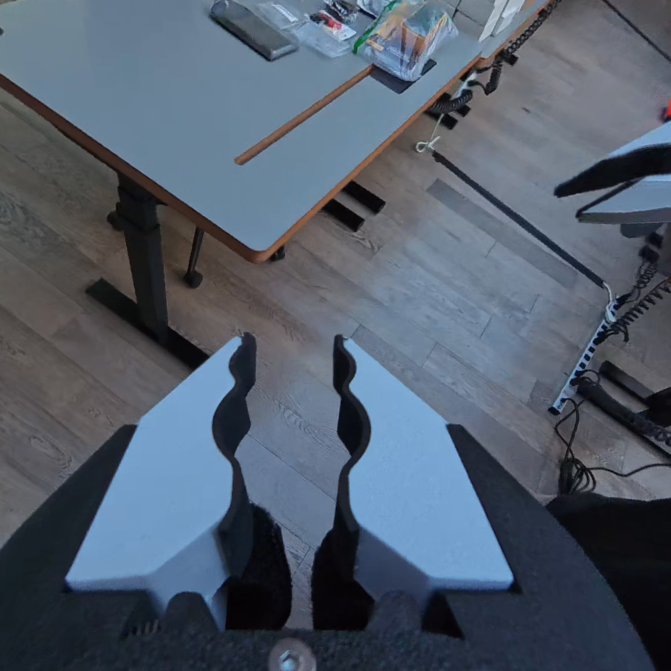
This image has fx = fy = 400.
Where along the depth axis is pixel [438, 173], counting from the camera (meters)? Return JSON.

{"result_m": 2.442}

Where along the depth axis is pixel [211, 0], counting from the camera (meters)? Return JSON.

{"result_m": 1.099}

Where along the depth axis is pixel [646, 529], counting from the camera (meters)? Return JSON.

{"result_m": 0.243}

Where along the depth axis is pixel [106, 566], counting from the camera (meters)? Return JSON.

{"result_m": 0.057}

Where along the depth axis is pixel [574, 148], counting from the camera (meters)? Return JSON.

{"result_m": 3.072}

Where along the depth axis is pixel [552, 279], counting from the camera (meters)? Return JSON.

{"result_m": 2.237}

